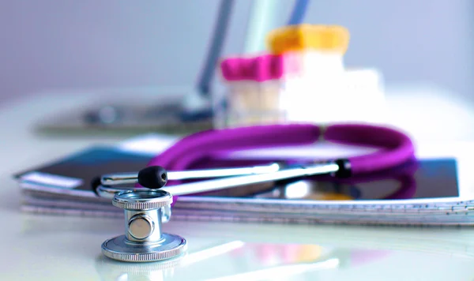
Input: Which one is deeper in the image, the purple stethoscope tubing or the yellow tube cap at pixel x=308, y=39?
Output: The yellow tube cap
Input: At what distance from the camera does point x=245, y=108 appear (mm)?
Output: 760mm
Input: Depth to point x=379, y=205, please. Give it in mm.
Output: 513mm
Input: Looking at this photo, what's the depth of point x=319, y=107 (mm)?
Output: 772mm
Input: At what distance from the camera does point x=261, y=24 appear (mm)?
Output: 990mm
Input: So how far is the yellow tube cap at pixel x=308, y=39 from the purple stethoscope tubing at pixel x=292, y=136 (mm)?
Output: 135mm
